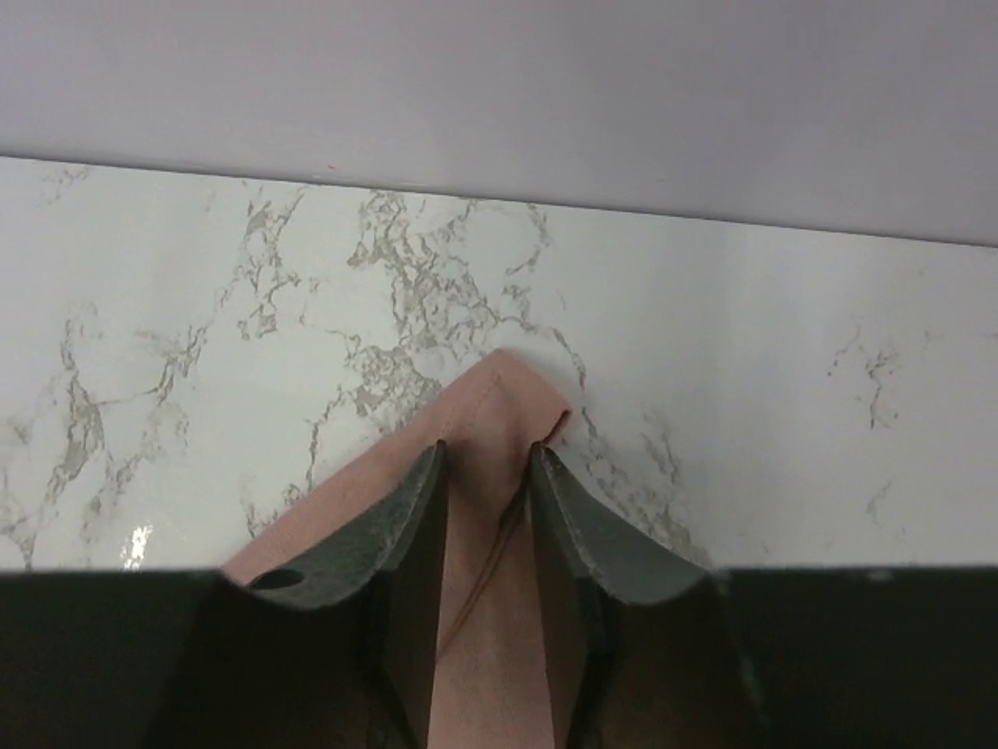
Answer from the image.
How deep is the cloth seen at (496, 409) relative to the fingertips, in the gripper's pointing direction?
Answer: 1.4 cm from the fingertips.
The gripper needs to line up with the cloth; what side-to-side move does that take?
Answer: It comes to 0.2 cm right.
